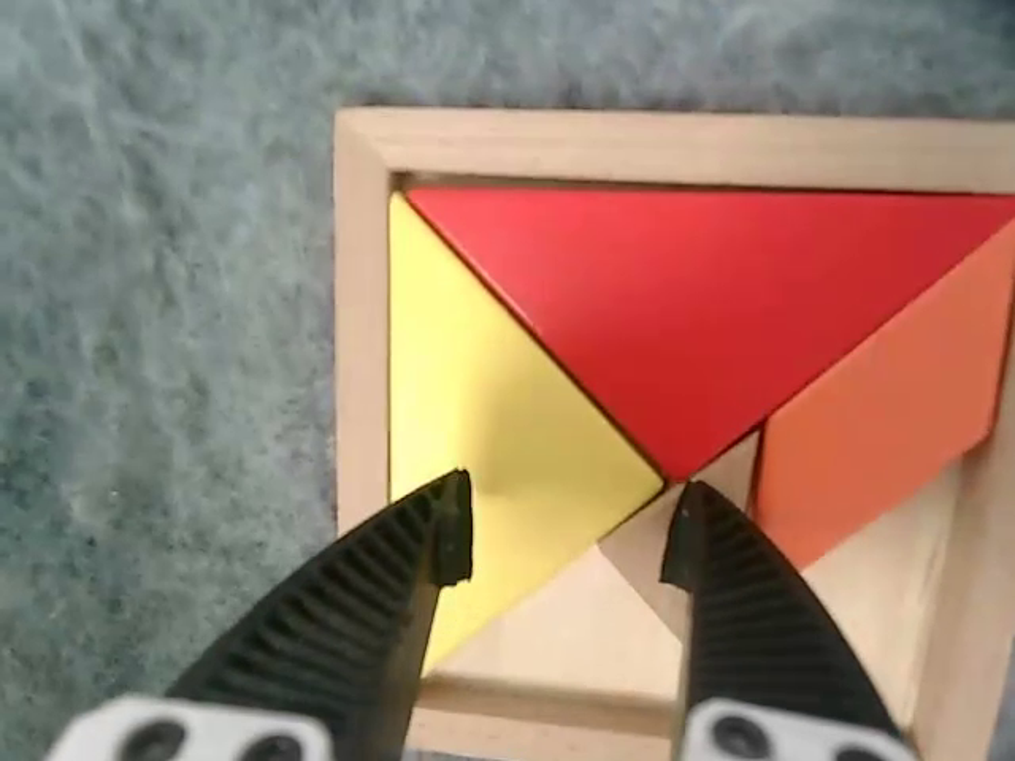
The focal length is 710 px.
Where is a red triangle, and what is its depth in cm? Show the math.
Position in the image: (692, 308)
Endpoints: (707, 461), (712, 193)
Size in pixels = √((712 - 707)² + (461 - 193)²) = 268 px
True size ≈ 4.3 cm
Depth = focal length × true size / size in pixels = 710 × 4.3 / 268 = 11.4 cm
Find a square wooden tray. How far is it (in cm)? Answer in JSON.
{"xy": [936, 562], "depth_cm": 12.5}
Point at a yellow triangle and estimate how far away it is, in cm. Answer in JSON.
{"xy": [484, 405], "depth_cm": 12.3}
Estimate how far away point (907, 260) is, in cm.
10.8
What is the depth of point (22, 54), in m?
0.12
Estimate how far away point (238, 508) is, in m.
0.14
